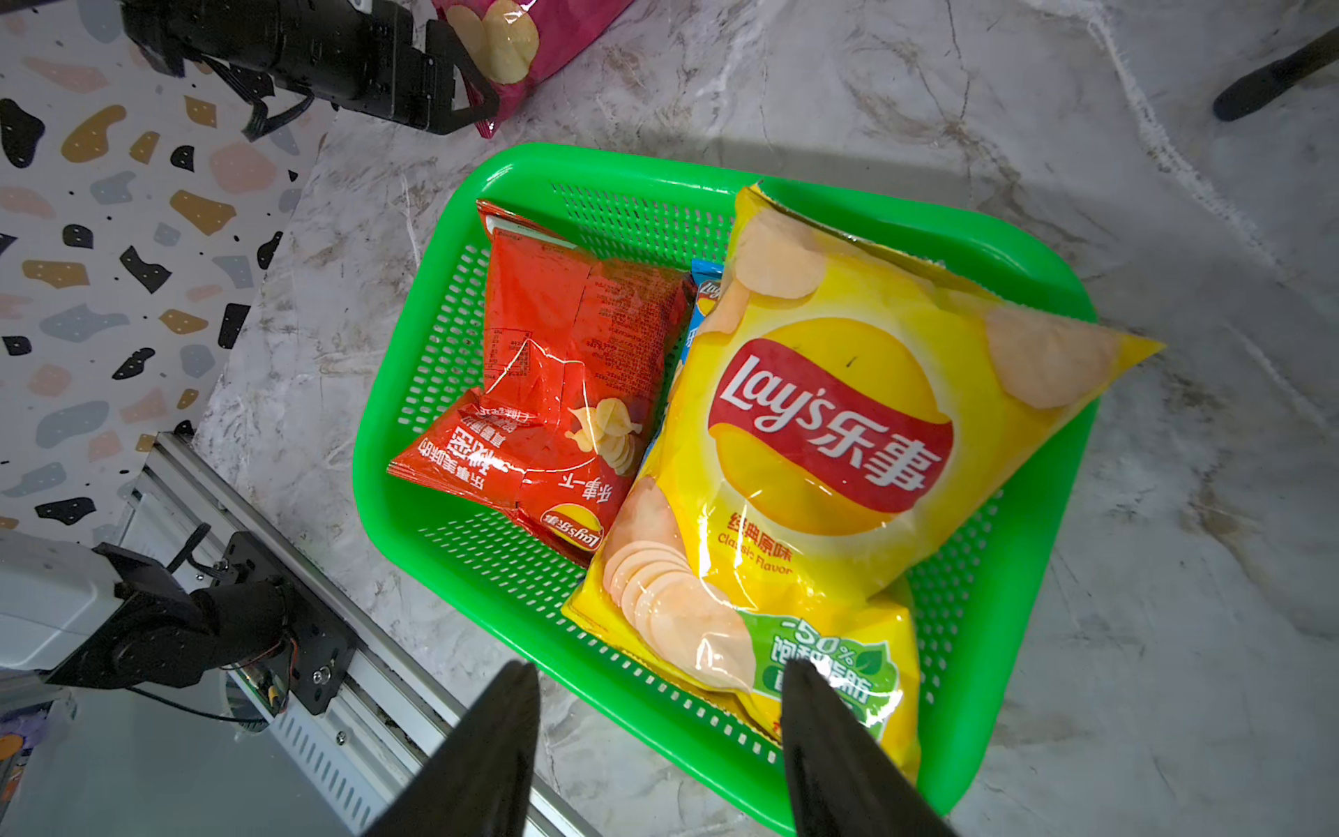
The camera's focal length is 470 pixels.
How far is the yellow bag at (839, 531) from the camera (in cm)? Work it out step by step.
Physical size ≈ 18.5 cm
Opposite edges: (757, 725), (949, 272)
Size in the image = sqrt((949 - 757)^2 + (725 - 272)^2) = 492 px
Distance from the camera = focal length * physical size / size in the image = 470 * 18.5 / 492 = 17.7 cm
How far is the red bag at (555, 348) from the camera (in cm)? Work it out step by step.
Physical size ≈ 16.5 cm
Opposite edges: (499, 509), (589, 254)
Size in the image = sqrt((589 - 499)^2 + (509 - 254)^2) = 270 px
Distance from the camera = focal length * physical size / size in the image = 470 * 16.5 / 270 = 28.7 cm
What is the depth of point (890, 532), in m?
0.153
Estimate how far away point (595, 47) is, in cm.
43.5
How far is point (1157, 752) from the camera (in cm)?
23.2
